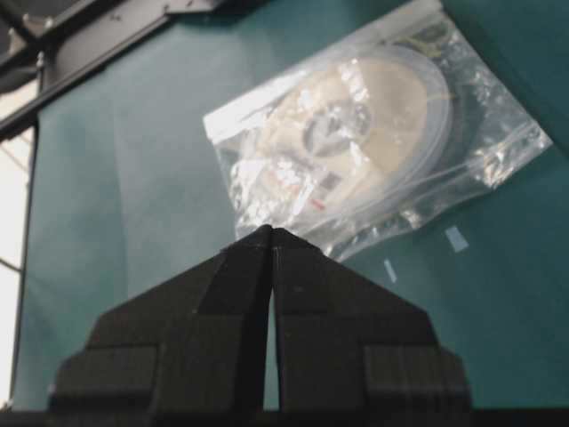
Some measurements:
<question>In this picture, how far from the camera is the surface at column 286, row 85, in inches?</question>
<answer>19.6</answer>
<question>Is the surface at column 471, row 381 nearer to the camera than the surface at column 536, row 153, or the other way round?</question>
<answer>surface at column 471, row 381</answer>
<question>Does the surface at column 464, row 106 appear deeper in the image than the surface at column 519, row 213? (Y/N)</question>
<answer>Y.</answer>
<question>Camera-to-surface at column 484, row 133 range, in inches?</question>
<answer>15.0</answer>
